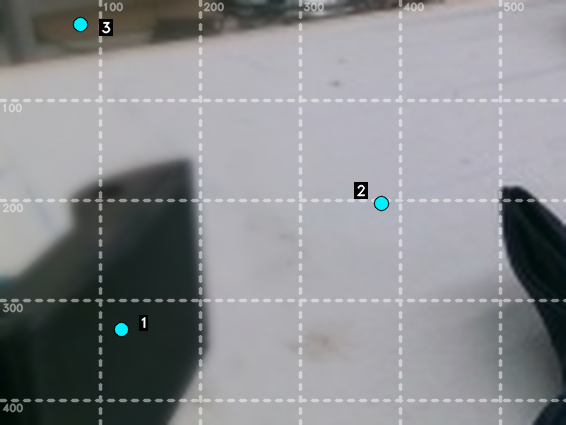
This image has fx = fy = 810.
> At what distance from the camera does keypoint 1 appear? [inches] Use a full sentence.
Keypoint 1 has a depth from the camera of 3.2 in.
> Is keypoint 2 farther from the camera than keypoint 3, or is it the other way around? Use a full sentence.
Comparing how far keypoint 2 and keypoint 3 are from the camera, the farther is keypoint 3.
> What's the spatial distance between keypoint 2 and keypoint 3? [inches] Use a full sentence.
Taking depth into account, keypoint 2 and keypoint 3 are 99.7 in apart.
